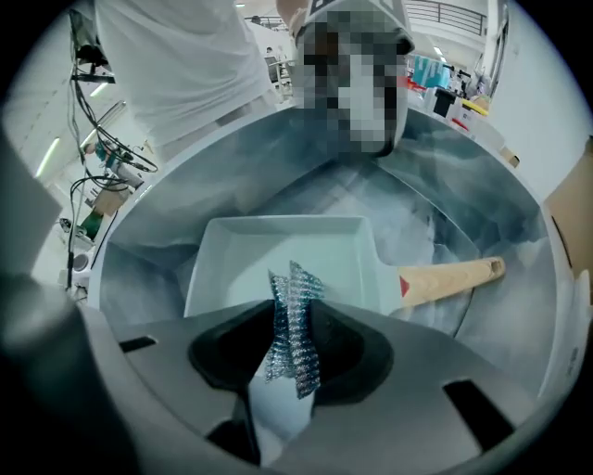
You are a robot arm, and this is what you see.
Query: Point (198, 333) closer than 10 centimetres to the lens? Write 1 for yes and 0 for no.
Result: 1
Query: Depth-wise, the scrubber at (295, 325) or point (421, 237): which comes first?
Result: scrubber at (295, 325)
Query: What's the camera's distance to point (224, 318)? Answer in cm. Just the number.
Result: 6.1
